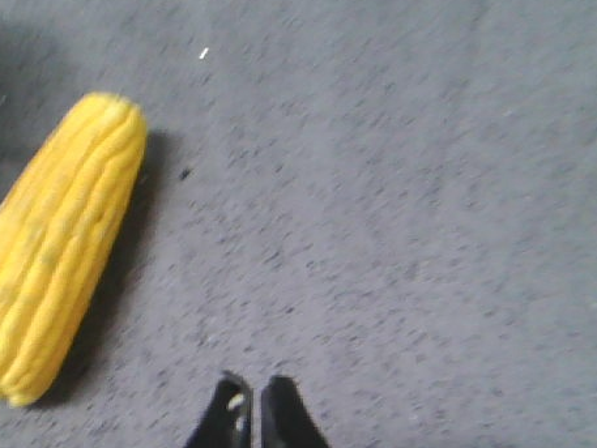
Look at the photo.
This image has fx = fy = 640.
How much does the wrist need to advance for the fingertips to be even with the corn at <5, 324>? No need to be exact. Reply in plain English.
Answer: The approach-axis offset between the TCP and the corn at <5, 324> is 0.12 m.
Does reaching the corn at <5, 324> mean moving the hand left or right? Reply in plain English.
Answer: Relative to the gripper, the corn at <5, 324> is on the left.
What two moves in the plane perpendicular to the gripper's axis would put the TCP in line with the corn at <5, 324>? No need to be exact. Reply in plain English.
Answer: Aligning the claw with the corn at <5, 324> in the gripper's own frame takes 0.09 m to the left and 0.04 m down.
